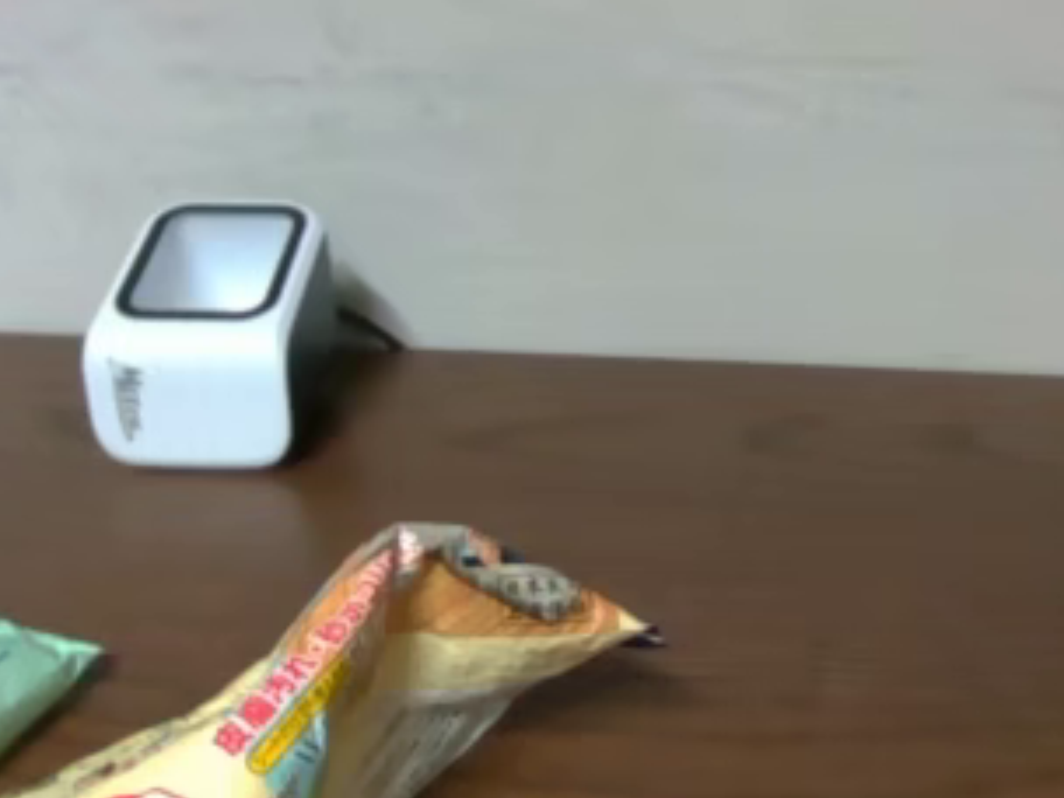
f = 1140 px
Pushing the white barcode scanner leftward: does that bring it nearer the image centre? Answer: no
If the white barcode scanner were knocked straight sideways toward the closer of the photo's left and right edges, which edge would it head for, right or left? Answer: left
